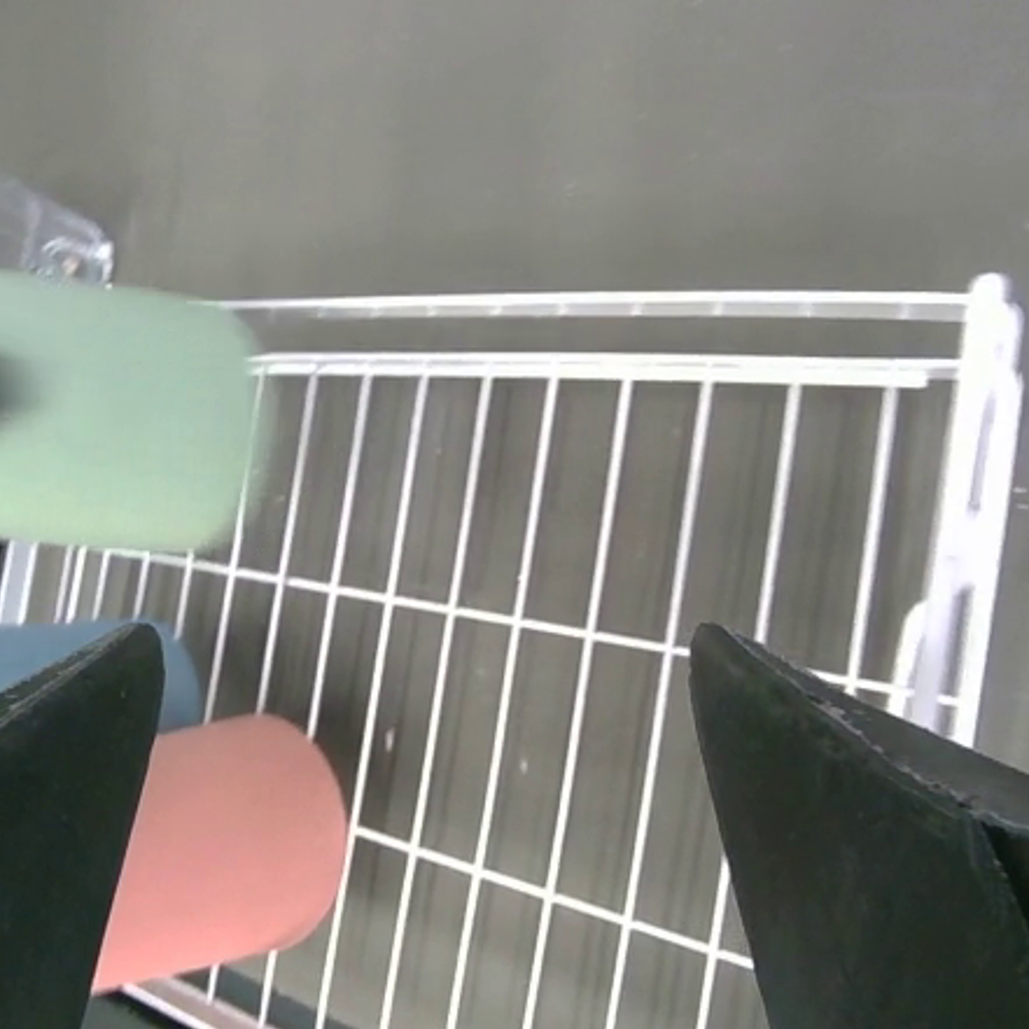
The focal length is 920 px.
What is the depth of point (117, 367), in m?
0.223
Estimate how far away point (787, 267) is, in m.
0.318
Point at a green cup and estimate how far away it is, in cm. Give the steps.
Pixel: (52, 404)
Edge pixels: (6, 538), (30, 273)
Size in the image = √((30 − 6)² + (538 − 273)²) = 266 px
Physical size ≈ 6.6 cm
Distance = focal length × physical size / size in the image = 920 × 6.6 / 266 = 22.8 cm
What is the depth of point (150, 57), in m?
0.514
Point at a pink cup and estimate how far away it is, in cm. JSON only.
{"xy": [227, 850], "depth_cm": 29.0}
